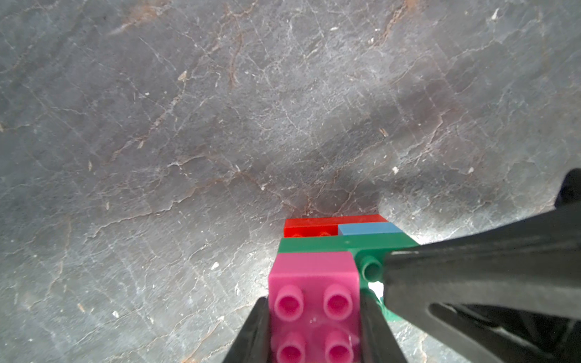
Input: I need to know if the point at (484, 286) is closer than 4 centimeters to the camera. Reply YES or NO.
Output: NO
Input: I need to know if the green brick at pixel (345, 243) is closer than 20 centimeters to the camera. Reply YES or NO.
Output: YES
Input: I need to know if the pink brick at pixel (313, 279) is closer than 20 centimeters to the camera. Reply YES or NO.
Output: YES
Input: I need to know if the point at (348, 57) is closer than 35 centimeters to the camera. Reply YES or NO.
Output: YES
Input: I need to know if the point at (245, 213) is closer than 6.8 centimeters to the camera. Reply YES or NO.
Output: NO
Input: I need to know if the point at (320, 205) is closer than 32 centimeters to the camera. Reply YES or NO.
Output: YES
